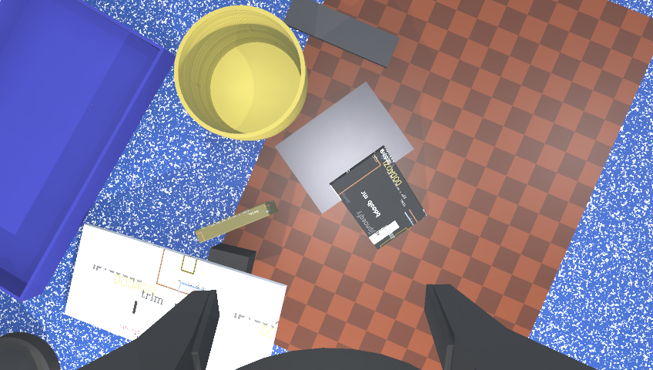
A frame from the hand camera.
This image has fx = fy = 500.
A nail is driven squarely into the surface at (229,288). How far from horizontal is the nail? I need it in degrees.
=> 74
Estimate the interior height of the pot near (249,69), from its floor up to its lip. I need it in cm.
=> 8.0
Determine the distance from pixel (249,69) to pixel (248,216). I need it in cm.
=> 15.9
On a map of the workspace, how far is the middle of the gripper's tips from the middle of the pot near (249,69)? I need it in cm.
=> 16.2
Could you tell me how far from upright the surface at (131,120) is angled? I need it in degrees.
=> 0
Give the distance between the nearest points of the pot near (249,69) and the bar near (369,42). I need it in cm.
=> 2.0
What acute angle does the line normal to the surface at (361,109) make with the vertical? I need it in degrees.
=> 0
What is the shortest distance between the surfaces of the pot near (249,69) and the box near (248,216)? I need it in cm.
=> 6.0
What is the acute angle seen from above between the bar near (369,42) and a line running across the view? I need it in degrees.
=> 24
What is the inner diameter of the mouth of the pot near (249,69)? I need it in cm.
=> 10.9
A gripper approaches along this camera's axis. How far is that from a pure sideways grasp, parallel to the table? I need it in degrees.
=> 87
